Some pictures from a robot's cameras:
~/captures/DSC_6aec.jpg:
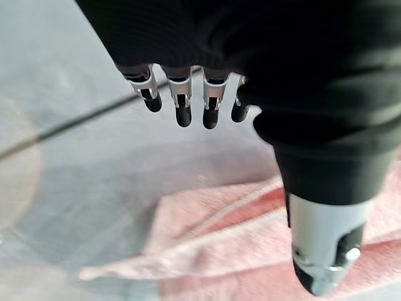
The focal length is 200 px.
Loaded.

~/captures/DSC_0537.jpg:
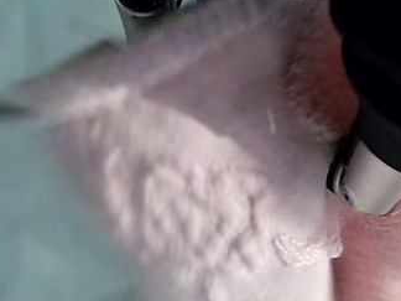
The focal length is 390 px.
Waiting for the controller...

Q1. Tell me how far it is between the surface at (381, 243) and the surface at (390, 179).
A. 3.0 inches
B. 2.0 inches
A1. B.

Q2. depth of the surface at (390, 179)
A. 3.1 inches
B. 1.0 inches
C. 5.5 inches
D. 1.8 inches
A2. A.

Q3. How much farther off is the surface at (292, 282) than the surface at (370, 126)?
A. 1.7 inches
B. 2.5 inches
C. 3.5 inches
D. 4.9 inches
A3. B.

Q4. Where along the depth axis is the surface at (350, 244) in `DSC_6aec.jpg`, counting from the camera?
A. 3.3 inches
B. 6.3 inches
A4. A.

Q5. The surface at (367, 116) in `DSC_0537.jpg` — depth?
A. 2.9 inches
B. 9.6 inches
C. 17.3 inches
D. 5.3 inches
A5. A.

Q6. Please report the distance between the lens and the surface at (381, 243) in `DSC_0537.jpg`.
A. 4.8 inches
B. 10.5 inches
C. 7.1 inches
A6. A.

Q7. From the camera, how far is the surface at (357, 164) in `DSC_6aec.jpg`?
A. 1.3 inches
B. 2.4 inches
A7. B.

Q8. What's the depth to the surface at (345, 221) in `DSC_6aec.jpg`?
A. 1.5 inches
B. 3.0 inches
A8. B.

